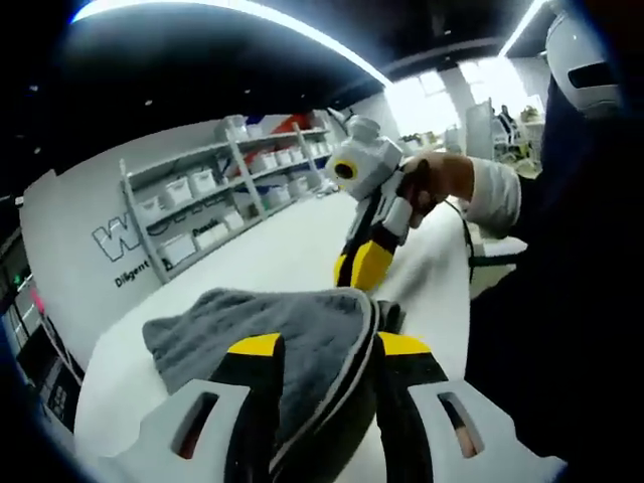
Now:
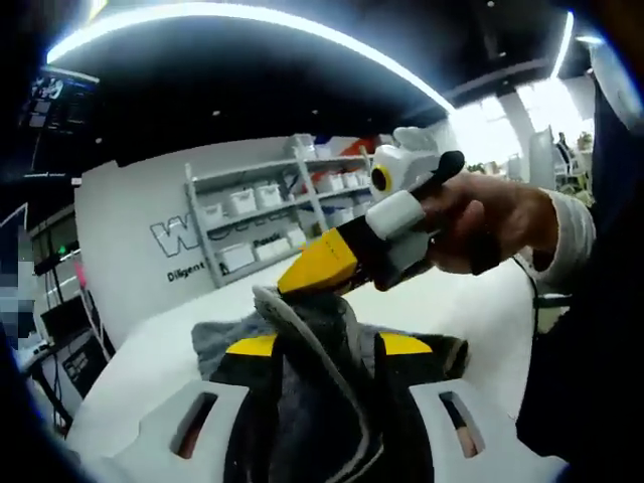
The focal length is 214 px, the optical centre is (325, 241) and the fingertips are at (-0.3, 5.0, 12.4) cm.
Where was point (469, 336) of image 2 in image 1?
[399, 296]
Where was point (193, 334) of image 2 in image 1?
[144, 333]
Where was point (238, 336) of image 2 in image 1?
[187, 329]
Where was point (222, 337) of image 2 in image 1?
[170, 332]
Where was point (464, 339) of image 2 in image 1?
[394, 300]
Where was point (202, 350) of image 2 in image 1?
[156, 347]
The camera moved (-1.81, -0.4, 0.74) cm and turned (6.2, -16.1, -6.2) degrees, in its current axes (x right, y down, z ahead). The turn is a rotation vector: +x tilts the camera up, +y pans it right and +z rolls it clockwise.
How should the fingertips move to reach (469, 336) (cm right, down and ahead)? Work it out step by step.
Match in image 1: (399, 296)
Lens distortion: too large to triangulate
Depth by eye ~ 14.9 cm
Right of the camera ~ 13.2 cm
Down from the camera ~ 8.8 cm
Offset = (right, down, depth) - fingertips = (13.2, 8.8, 14.9) - (-0.3, 5.0, 12.4) = (13.5, 3.8, 2.5) cm
Would the fingertips close on that exact spot? no
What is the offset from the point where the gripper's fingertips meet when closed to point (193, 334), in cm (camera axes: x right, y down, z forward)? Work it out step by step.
Match in image 1: (144, 333)
Lens distortion: too large to triangulate
Depth by eye ~ 26.0 cm
Right of the camera ~ -20.3 cm
Down from the camera ~ 14.4 cm
Offset = (right, down, depth) - fingertips = (-20.3, 14.4, 26.0) - (-0.3, 5.0, 12.4) = (-20.0, 9.4, 13.6) cm
Would the fingertips close on that exact spot? no
